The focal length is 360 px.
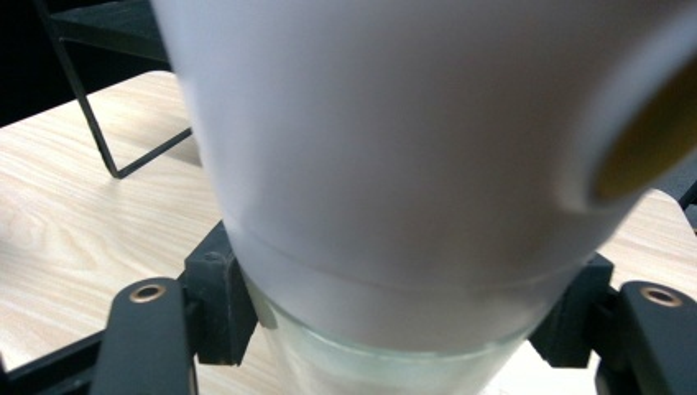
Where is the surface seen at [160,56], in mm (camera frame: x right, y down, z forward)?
(-131, -98, 248)

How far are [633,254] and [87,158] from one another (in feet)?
1.735

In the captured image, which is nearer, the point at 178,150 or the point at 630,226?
the point at 630,226

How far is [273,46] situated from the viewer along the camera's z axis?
0.125 ft

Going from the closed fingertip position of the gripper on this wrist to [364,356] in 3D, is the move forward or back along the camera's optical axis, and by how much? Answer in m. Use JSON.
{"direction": "back", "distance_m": 0.042}

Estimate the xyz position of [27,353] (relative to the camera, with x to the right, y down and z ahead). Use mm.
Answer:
(-195, 94, 216)

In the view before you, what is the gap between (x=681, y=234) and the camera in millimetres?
318

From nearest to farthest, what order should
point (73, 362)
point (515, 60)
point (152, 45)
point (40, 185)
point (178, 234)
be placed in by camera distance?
point (515, 60) < point (73, 362) < point (152, 45) < point (178, 234) < point (40, 185)

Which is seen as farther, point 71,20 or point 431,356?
point 71,20

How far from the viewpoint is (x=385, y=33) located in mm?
34

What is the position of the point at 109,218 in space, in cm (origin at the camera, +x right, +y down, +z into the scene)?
(-20.8, 1.8, 31.0)

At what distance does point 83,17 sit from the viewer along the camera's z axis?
275 mm

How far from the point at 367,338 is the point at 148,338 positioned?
3.7 centimetres

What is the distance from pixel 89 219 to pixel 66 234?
0.067 feet

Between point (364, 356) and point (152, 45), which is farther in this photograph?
point (152, 45)

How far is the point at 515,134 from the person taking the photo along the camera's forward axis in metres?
0.039

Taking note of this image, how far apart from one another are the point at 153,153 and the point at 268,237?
0.386 m

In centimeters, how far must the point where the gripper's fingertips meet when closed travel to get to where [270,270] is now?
5.3

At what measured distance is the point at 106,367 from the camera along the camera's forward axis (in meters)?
0.050

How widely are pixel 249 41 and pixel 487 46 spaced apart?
2.5cm

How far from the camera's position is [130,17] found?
0.284 meters

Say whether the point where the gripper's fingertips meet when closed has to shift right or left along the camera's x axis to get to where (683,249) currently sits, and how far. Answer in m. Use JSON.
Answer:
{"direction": "right", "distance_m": 0.277}

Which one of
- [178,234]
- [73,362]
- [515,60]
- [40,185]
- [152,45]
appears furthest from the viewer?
[40,185]

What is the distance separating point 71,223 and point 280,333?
12.39 inches

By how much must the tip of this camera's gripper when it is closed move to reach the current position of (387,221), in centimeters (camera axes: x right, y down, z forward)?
(-0.4, -0.3, -6.5)

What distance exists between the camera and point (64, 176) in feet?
1.157

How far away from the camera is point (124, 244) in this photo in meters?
0.287
